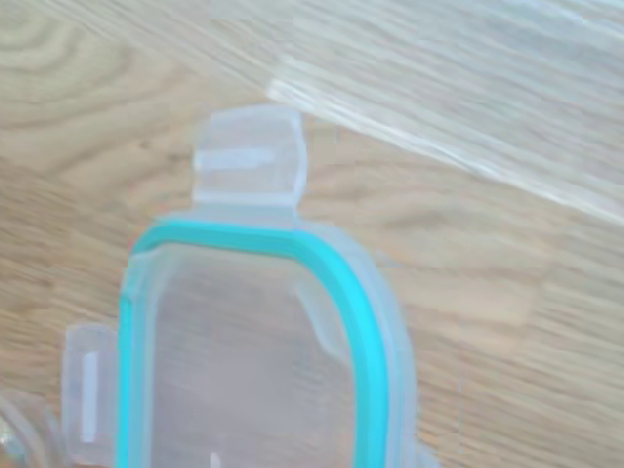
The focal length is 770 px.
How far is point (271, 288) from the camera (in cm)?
25.6
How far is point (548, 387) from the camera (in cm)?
24.1
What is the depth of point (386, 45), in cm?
24.5
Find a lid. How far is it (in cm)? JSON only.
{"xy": [266, 444], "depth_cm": 26.0}
